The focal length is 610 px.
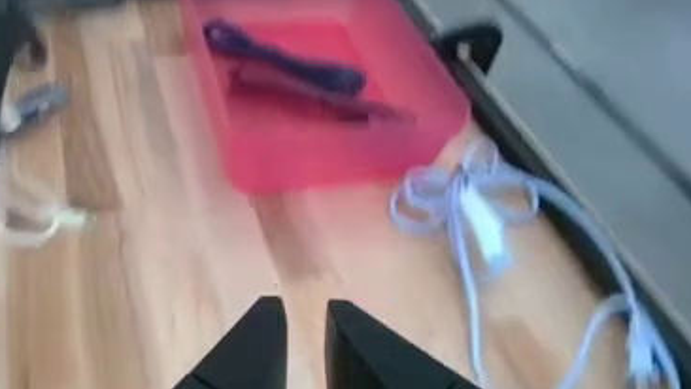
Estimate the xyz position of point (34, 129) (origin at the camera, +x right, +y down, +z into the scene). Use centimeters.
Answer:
(-24.4, -5.2, 45.5)

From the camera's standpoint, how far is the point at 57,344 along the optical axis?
0.340 m

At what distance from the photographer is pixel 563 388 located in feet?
1.324

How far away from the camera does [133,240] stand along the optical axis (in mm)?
405

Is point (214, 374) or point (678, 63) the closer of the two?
point (214, 374)

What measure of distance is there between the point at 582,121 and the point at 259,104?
6.637ft

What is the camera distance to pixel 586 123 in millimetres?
2330

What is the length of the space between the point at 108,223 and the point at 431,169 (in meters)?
0.251

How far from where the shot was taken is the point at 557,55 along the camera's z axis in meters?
2.619

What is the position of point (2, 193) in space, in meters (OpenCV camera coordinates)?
(-0.243, -0.001, 0.406)

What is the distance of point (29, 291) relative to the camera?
0.358 m

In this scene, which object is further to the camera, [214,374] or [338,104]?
[338,104]

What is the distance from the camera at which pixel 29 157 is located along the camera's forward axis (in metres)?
0.434

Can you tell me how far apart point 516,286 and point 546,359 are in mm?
58

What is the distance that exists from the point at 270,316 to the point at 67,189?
37.9 cm

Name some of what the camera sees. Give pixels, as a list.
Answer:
- pale cable [12, 202]
- purple cable [295, 70]

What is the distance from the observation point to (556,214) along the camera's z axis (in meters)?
0.503

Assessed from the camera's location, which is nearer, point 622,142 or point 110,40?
point 110,40
